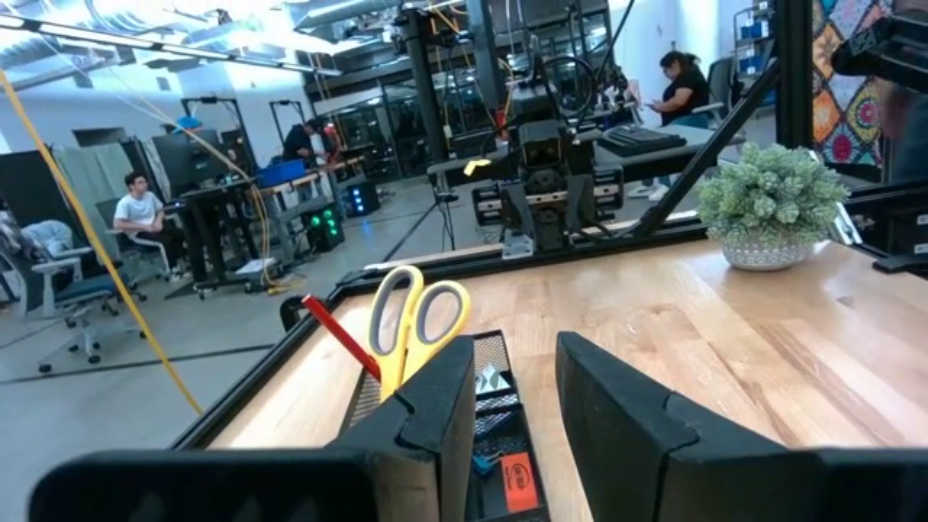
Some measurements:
[request] how far do I still have to push forward to be even with the small red eraser at (515, 474)
Tell me briefly.
[reply] That'd be 6.3 in.
[request] Current distance from fingertips to the red pen at (340, 334)? Tell me briefly.
[reply] My estimate: 8.6 in.
[request] Q: in the end effector's frame, how should the end effector translate to align with the small red eraser at (515, 474)? Reply in plain English.
[reply] 0.9 in to the right and 7.6 in down to line up with the small red eraser at (515, 474).
